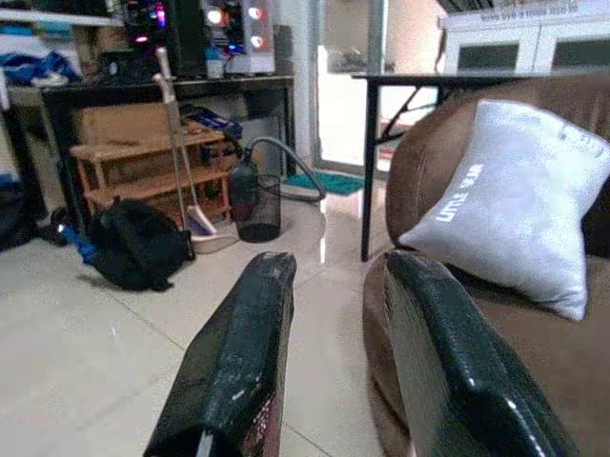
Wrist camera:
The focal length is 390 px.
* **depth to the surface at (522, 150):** 66cm.
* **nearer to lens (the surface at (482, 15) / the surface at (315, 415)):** The surface at (315, 415).
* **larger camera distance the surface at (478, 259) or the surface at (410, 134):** The surface at (410, 134).
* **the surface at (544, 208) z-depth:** 59cm.
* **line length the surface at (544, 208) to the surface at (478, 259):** 13cm.
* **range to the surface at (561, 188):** 62cm.
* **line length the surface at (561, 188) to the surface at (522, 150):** 9cm.
